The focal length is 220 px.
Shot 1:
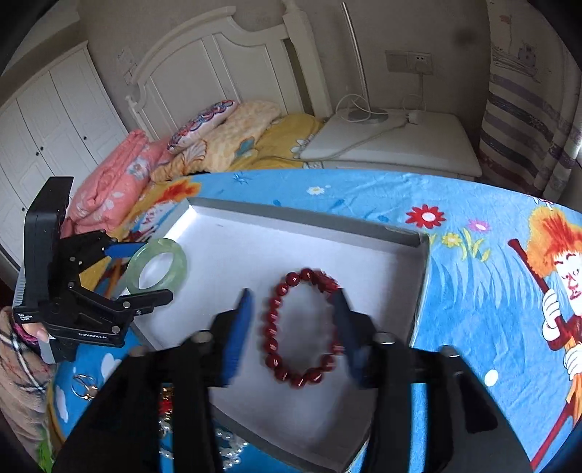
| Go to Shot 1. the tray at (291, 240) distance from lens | 0.22 m |
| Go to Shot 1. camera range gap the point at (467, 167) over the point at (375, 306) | 0.27 m |
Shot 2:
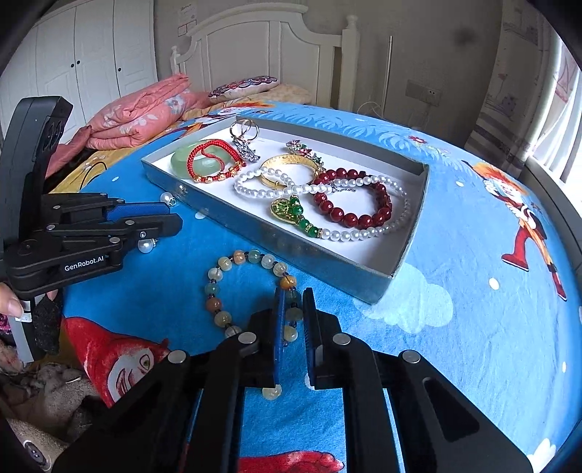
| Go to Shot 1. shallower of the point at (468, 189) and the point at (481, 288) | The point at (481, 288) |
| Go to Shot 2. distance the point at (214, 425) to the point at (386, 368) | 0.06 m |
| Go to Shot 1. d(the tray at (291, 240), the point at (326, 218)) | 0.05 m |
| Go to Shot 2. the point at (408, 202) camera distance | 0.19 m |
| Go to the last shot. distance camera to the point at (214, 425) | 0.04 m |
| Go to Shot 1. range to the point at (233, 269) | 0.21 m |
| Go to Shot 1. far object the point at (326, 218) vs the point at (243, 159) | The point at (243, 159) |
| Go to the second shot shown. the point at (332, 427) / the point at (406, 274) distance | 0.11 m |
